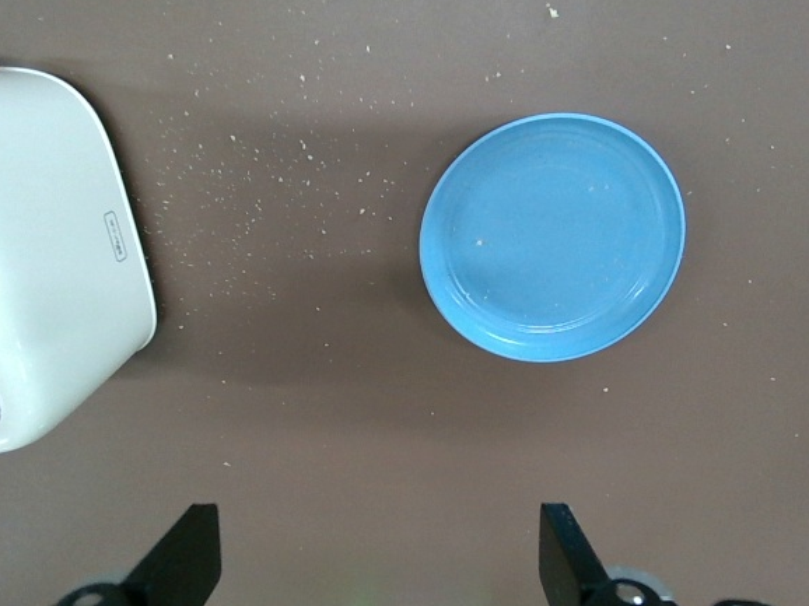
What's the fingertip-to-target distance if the target is the blue plate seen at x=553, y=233?
a: 50.6 cm
b: 18.9 cm
c: 30.9 cm
d: 82.8 cm

c

What would it take, sideways and vertically, for the arm to point at the white toaster?
a: 21.7 cm to the right / 5.5 cm up
b: 21.7 cm to the left / 5.5 cm down
c: 21.7 cm to the left / 5.5 cm up
d: 21.7 cm to the right / 5.5 cm down

c

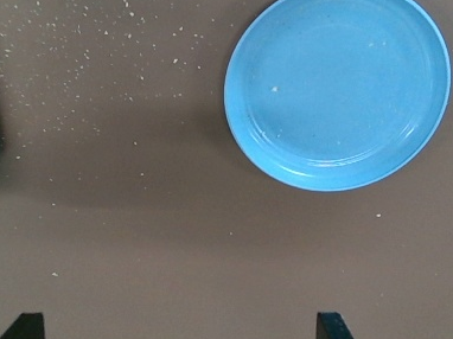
What's the fingertip-to-target distance if the target is the blue plate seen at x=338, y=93?
a: 31.3 cm
b: 15.8 cm

a

